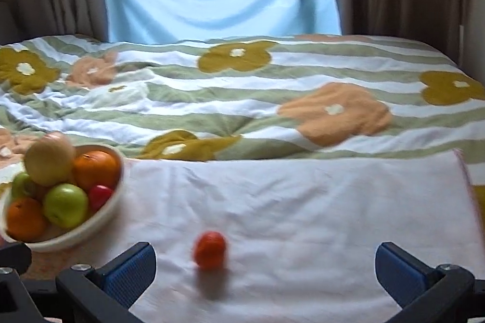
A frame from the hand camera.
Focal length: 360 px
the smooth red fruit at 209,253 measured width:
31 mm
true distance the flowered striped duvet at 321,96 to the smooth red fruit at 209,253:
712 mm
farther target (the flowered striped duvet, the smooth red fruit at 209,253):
the flowered striped duvet
